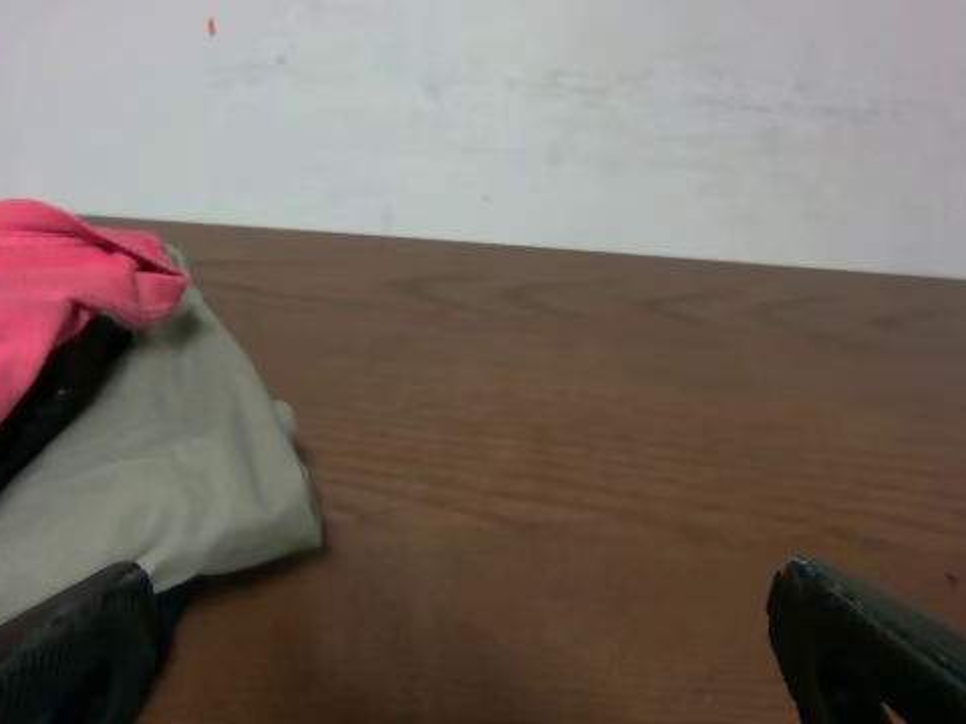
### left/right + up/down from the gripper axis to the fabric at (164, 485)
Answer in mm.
left: 107 mm; down: 69 mm

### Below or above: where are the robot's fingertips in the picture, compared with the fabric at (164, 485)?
below

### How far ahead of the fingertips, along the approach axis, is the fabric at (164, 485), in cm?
11.8 cm

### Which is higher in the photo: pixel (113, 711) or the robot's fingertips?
the robot's fingertips

